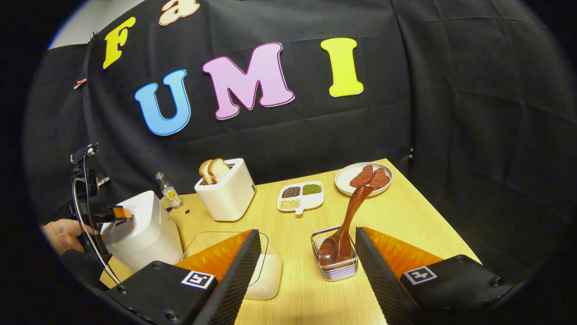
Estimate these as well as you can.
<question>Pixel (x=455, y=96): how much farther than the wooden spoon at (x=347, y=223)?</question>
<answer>0.184 m</answer>
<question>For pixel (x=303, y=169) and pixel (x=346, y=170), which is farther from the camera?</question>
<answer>Pixel (x=303, y=169)</answer>
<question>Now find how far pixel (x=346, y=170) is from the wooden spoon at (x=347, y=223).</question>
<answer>0.371 m</answer>
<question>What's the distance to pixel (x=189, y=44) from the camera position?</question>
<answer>0.618 m</answer>
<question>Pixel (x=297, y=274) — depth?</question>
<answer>0.348 m</answer>
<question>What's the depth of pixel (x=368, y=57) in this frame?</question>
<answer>0.668 m</answer>
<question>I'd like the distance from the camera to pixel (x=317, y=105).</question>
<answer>0.762 m</answer>
